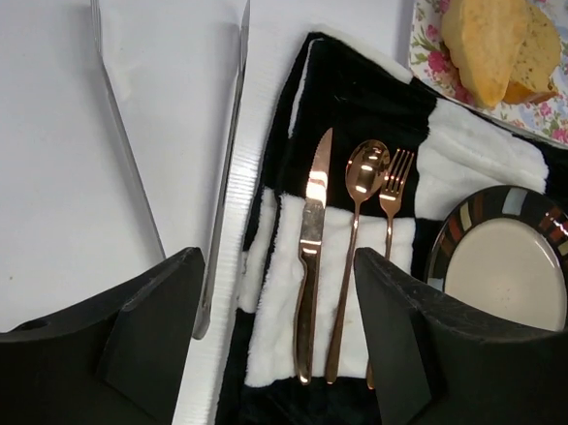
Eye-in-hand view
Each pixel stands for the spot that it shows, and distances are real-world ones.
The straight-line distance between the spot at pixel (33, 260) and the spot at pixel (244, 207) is 15 centimetres.
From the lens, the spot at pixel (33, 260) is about 26 centimetres away.
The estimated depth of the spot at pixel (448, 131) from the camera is 37 centimetres.
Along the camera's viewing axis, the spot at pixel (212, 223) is 30 centimetres out.
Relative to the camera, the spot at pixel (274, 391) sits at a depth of 28 centimetres.
